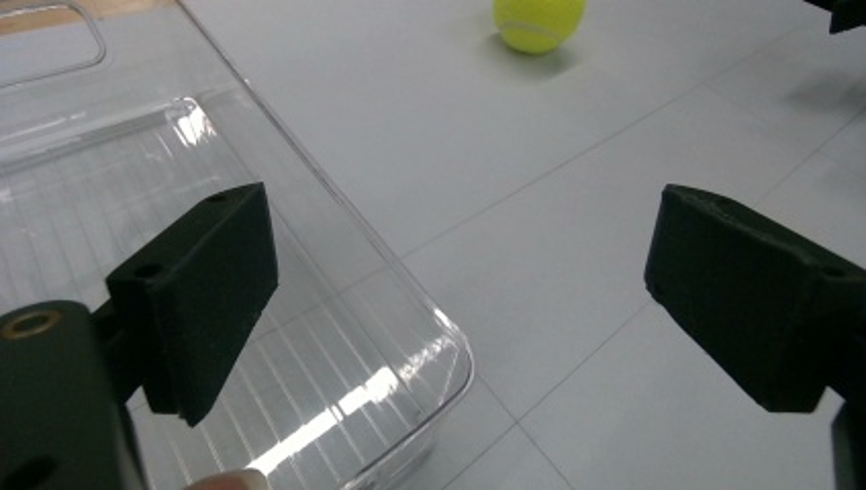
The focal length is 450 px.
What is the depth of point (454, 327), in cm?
19.5
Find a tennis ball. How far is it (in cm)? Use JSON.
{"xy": [536, 23], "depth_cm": 31.1}
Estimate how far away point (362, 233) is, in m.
0.226
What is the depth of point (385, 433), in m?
0.169
